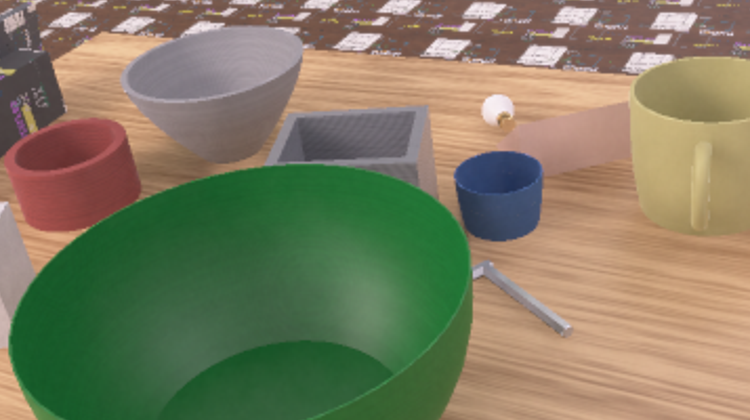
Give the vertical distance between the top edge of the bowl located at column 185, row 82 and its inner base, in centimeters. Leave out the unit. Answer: 7
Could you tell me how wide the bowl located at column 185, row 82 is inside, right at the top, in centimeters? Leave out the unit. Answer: 13
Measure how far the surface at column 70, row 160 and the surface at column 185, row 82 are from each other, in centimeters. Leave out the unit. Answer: 11
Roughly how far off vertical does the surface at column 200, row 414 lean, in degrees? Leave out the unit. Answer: 90
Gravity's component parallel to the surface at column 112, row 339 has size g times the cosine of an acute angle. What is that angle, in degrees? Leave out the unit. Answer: 27
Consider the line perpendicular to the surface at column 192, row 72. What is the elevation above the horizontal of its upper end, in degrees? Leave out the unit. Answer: 29
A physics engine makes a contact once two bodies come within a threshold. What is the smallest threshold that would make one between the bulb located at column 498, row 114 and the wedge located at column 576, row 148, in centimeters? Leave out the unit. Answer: 1
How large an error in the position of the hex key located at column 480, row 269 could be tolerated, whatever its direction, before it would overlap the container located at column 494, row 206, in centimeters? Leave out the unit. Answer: 3
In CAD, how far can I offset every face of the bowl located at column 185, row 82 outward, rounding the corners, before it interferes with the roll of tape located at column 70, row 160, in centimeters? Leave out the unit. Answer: 2
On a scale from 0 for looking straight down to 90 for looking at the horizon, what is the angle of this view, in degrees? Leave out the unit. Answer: 59
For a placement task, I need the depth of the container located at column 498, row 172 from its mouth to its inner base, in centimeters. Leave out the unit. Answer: 3
